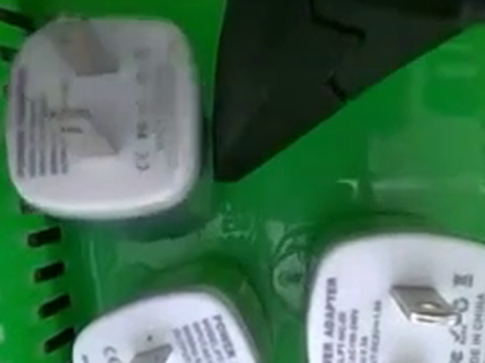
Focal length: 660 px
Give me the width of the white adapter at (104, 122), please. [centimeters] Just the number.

2.8

